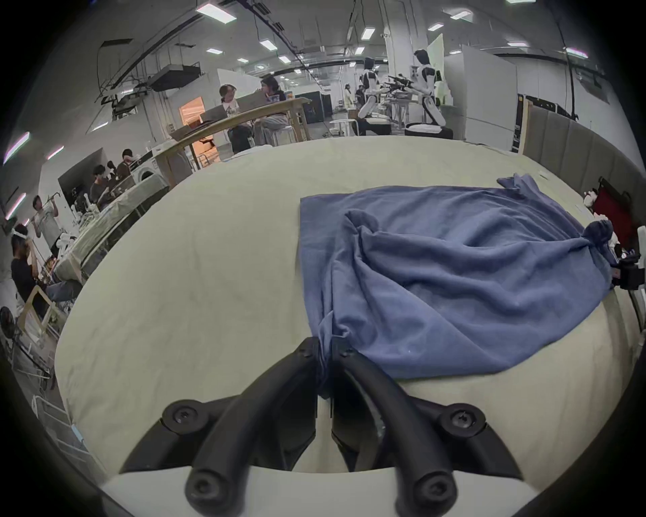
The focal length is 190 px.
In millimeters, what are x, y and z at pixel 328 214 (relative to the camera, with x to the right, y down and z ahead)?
(8, -65, 274)

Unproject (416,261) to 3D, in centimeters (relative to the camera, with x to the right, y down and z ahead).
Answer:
(8.9, 0.2, 17.0)

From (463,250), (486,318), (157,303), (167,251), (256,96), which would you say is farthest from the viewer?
(256,96)

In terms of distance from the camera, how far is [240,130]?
1919 mm

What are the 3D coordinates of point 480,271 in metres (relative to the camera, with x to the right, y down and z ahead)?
(0.157, 0.013, 0.149)

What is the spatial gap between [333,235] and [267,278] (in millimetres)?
91

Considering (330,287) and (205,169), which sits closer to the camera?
(330,287)

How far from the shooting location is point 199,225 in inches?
13.59

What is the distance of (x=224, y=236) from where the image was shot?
289 millimetres

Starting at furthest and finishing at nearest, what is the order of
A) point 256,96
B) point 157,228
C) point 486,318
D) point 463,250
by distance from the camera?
point 256,96 > point 157,228 > point 463,250 > point 486,318

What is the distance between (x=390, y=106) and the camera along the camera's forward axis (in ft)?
8.971

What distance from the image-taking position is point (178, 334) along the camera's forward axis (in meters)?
0.167

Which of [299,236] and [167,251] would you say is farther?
[167,251]

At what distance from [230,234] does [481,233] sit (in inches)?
14.35

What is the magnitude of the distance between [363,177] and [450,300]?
313mm

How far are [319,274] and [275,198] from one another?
9.30 inches

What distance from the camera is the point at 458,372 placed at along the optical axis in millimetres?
103

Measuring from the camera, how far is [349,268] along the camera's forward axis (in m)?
0.175

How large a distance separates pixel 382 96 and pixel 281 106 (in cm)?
245.3

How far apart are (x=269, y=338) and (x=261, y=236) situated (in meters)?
0.159

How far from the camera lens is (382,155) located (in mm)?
490

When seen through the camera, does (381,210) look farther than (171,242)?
No

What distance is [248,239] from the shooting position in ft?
0.885
